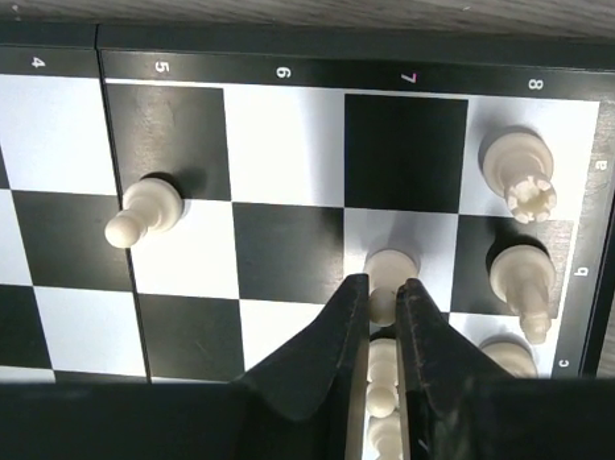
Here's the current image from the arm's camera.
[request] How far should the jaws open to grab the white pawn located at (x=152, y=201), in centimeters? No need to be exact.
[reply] 2 cm
